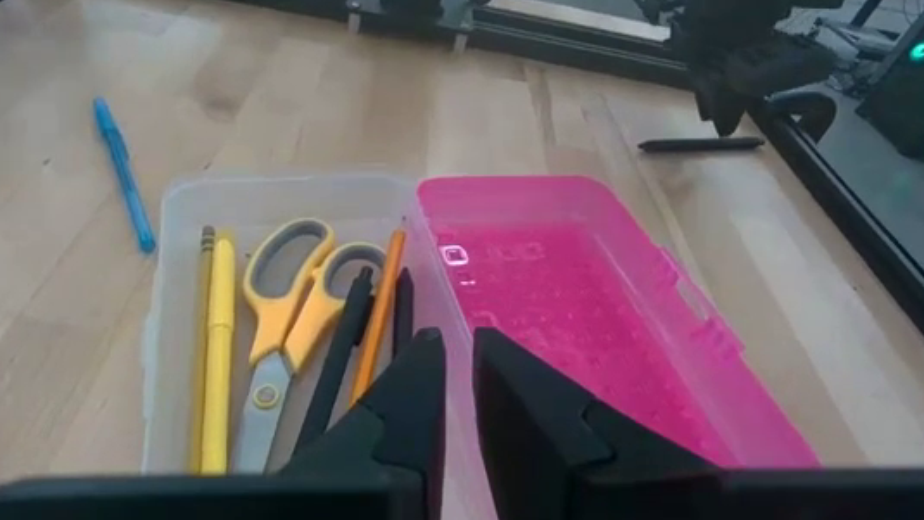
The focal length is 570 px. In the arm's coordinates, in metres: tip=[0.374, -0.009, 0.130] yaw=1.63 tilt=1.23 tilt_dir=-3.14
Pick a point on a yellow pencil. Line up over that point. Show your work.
Yellow pencil: pixel (216, 342)
Going straight down, the gripper lands: below the picture
Offset right in the picture ≈ -0.079 m
Offset up in the picture ≈ 0.095 m
Picture right, in the arm's axes = (cos(yaw), sin(yaw)) = (cos(1.63), sin(1.63)) = (-0.059, 0.998)
Picture up, in the arm's axes = (-sin(yaw), cos(yaw)) = (-0.998, -0.059)
Move = offset right * picture right + offset up * picture up = -0.079 * (-0.059, 0.998) + 0.095 * (-0.998, -0.059) = (-0.090, -0.084) m
Goal = tip + move = (0.374, -0.009) + (-0.090, -0.084) = (0.284, -0.093) m
Length of the move = sqrt((-0.090)^2 + (-0.084)^2) = 0.123 m
Lined up before moving (within 0.02 m)? 0.123 >= 0.02, so no
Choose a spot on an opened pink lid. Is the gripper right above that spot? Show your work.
Opened pink lid: pixel (588, 315)
Going straight down, the gripper lands: below the picture
Offset right in the picture ≈ 0.112 m
Offset up in the picture ≈ 0.156 m
Picture right, in the arm's axes = (cos(yaw), sin(yaw)) = (cos(1.63), sin(1.63)) = (-0.059, 0.998)
Picture up, in the arm's axes = (-sin(yaw), cos(yaw)) = (-0.998, -0.059)
Move = offset right * picture right + offset up * picture up = 0.112 * (-0.059, 0.998) + 0.156 * (-0.998, -0.059) = (-0.162, 0.103) m
Goal = tip + move = (0.374, -0.009) + (-0.162, 0.103) = (0.212, 0.094) m
Length of the move = sqrt((-0.162)^2 + 0.103^2) = 0.192 m
Lined up (within 0.02 m)? 0.192 >= 0.02, so no
